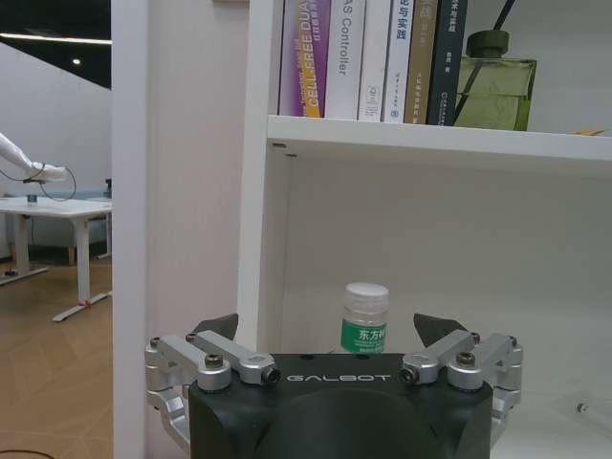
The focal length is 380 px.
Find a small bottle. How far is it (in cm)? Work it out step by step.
Location: (366, 300)
Edges: (344, 317), (385, 320)
Apparent span = √((385 − 344)² + (320 − 317)²) = 41 px
Physical span ≈ 3.6 cm
Distance from the camera = focal length × physical span ÷ apparent span = 380 × 3.6 ÷ 41 = 33.4 cm
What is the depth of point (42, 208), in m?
2.526
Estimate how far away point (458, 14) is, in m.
0.325
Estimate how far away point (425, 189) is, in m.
0.531
